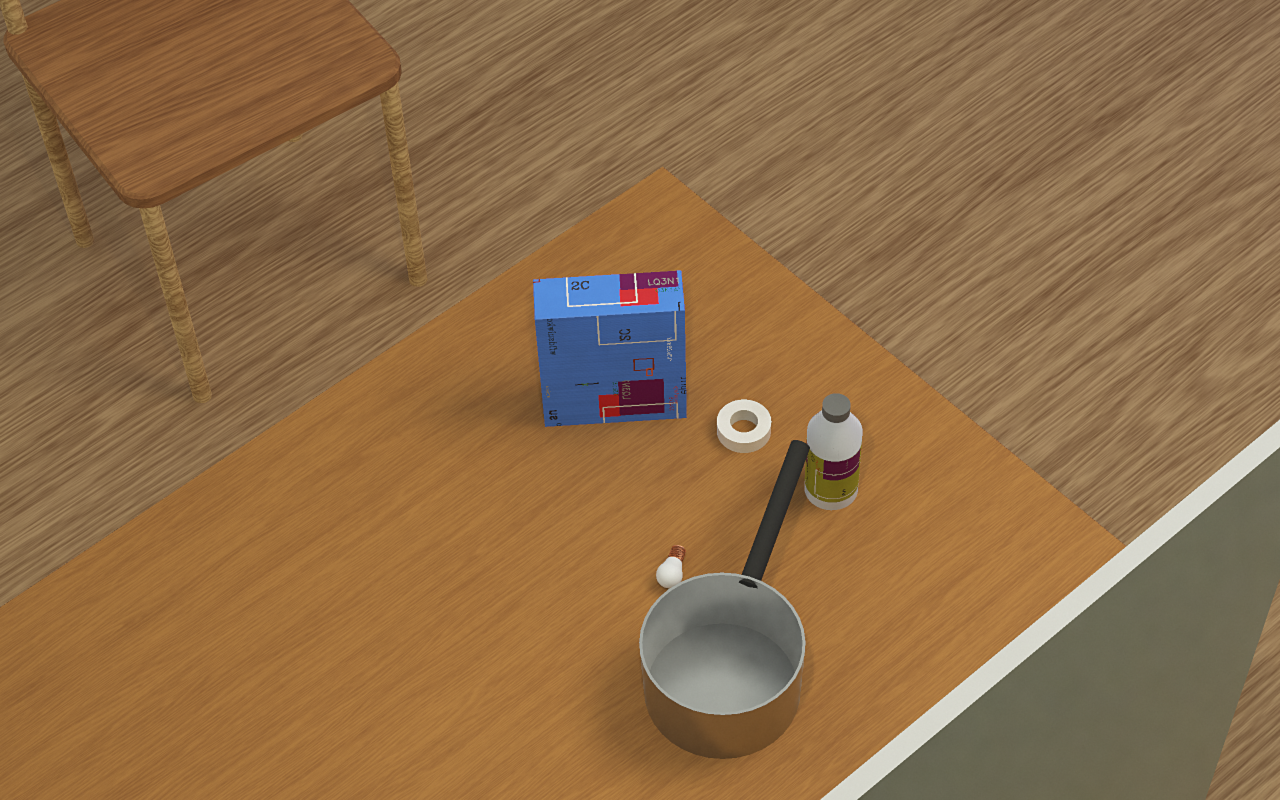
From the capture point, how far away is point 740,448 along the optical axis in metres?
2.725

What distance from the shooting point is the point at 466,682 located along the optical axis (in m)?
2.558

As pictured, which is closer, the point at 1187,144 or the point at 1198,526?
the point at 1198,526

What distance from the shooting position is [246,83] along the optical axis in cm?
334.8

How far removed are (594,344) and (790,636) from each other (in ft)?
1.280

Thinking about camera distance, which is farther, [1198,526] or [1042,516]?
[1042,516]

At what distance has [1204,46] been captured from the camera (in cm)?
398.9

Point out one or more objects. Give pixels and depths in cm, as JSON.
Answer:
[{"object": "bottle", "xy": [833, 455], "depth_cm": 259.8}]

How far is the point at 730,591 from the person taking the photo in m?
2.541

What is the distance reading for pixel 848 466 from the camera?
2.621 metres

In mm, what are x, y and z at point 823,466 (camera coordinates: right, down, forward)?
(199, 72, 2619)

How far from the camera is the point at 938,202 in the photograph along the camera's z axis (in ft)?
12.452

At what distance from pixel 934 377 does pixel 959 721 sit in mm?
1584

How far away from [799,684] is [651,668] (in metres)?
0.171

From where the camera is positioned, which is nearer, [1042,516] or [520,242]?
[1042,516]

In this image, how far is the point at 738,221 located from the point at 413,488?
1206mm

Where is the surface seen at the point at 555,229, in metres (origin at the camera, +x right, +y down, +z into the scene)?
(-0.132, -0.267, 3.782)

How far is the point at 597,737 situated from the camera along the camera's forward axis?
2514mm
